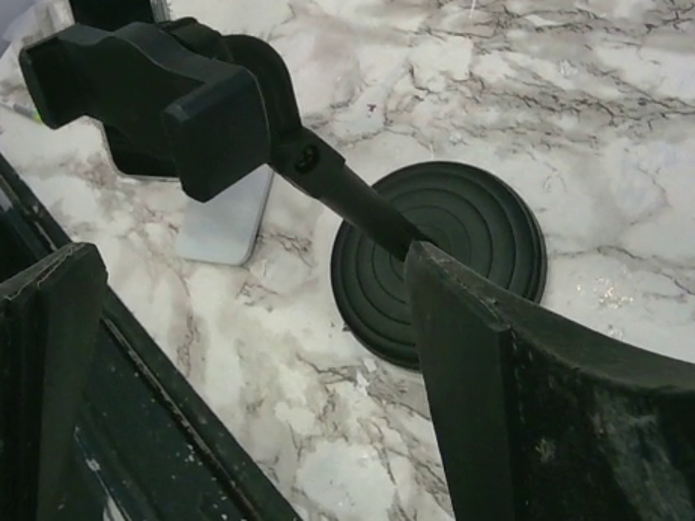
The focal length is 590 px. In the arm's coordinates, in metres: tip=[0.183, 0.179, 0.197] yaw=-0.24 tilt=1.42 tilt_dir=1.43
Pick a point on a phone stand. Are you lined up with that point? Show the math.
Phone stand: pixel (203, 98)
Where the gripper would land, going straight down: (466, 378)
Error right in the picture ~ 0.012 m, after correcting for the viewing angle (in raw pixels, the point is left of the landing spot)
Error up in the picture ~ 0.021 m
Picture right, in the arm's axes = (cos(yaw), sin(yaw)) = (cos(-0.24), sin(-0.24)) = (0.971, -0.238)
Picture up, in the arm's axes = (-sin(yaw), cos(yaw)) = (0.238, 0.971)
Move = error right * picture right + error up * picture up = 0.012 * (0.971, -0.238) + 0.021 * (0.238, 0.971) = (0.017, 0.018) m
New position = tip + move = (0.183, 0.179) + (0.017, 0.018) = (0.200, 0.197) m
Distance to move = sqrt(0.017**2 + 0.018**2) = 0.025 m
Lined up (within 0.02 m)? 0.025 >= 0.02, so no
